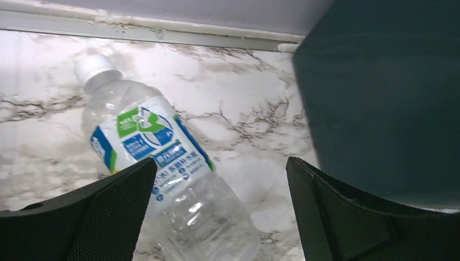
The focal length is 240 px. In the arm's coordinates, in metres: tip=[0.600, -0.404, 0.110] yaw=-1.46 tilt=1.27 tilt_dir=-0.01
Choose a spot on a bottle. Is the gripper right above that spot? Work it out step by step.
Bottle: pixel (198, 220)
Going straight down, the gripper lands at: (209, 170)
Offset right in the picture ≈ -0.007 m
Offset up in the picture ≈ -0.034 m
Picture right, in the arm's axes = (cos(yaw), sin(yaw)) = (cos(-1.46), sin(-1.46)) = (0.111, -0.994)
Picture up, in the arm's axes = (-sin(yaw), cos(yaw)) = (0.994, 0.111)
Move = offset right · picture right + offset up · picture up = -0.007 · (0.111, -0.994) + (-0.034) · (0.994, 0.111) = (-0.035, 0.003) m
Goal = tip + move = (0.600, -0.404) + (-0.035, 0.003) = (0.565, -0.401) m
Distance to move = √((-0.035)² + 0.003²) = 0.035 m
Lined up (within 0.02 m)? 0.035 ≥ 0.02, so no
